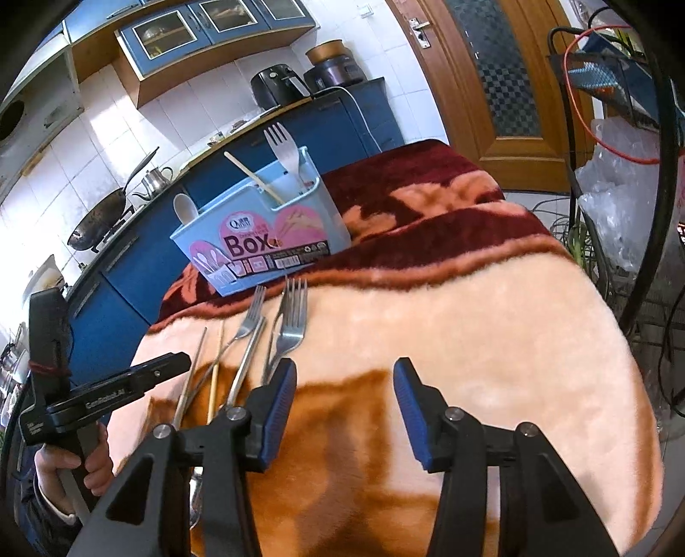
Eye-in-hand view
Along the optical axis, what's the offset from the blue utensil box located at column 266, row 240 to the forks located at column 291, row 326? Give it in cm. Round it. -5
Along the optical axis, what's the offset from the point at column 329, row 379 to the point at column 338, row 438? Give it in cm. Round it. -3
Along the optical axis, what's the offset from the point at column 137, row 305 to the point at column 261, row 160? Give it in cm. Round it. 19
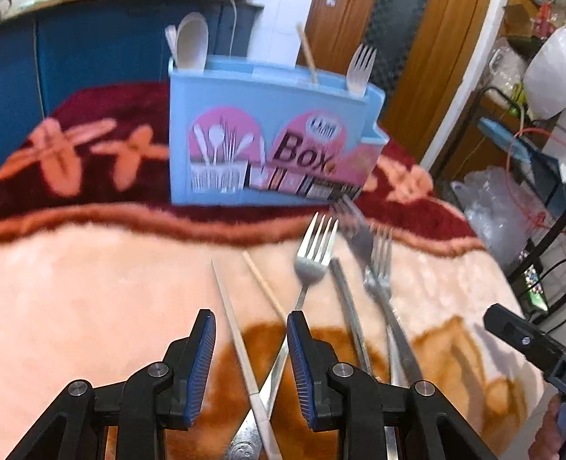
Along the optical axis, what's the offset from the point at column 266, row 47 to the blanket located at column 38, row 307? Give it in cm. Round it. -120
